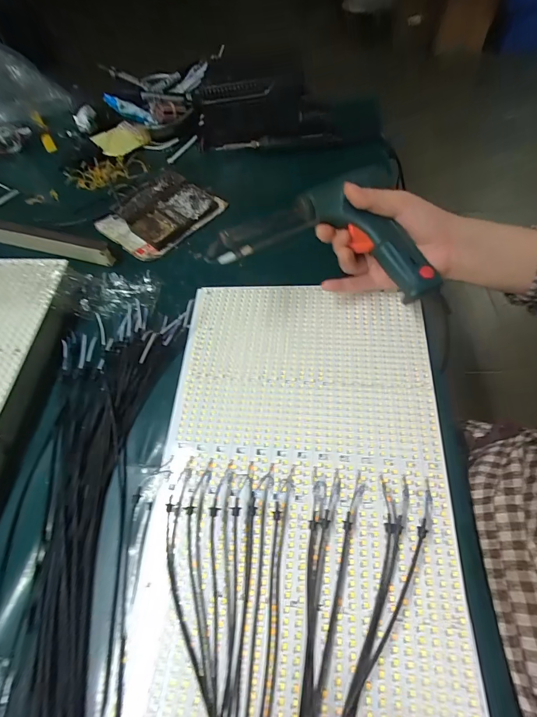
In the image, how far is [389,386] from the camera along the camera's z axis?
0.34 m

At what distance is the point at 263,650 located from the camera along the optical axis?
242mm

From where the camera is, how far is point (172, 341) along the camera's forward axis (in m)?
0.38

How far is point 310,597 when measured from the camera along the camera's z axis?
0.26 m

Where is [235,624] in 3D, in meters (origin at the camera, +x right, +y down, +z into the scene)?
(-0.023, 0.186, 0.251)

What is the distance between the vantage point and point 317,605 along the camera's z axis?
0.25 meters

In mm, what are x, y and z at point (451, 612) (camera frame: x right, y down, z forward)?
(125, 174, 245)

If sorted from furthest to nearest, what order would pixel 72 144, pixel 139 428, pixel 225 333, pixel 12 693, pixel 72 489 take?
1. pixel 72 144
2. pixel 225 333
3. pixel 139 428
4. pixel 72 489
5. pixel 12 693

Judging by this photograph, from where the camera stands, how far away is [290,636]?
0.804 feet

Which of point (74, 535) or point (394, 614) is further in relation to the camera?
point (74, 535)

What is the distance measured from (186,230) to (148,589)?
400 mm

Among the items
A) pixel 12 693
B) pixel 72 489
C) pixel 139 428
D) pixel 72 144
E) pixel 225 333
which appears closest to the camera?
pixel 12 693

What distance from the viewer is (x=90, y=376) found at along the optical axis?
36.6 centimetres

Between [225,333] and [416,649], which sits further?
[225,333]

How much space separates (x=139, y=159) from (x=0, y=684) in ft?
1.98

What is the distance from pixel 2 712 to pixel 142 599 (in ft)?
0.34

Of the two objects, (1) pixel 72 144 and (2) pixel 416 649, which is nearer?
(2) pixel 416 649

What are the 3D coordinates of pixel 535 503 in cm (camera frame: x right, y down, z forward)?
(19.5, 10.6, 26.2)

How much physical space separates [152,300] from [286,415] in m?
0.21

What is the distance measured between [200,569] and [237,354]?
7.57 inches

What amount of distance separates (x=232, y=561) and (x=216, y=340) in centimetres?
20.7

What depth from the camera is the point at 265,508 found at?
28.9 cm

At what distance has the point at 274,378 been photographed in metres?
0.35
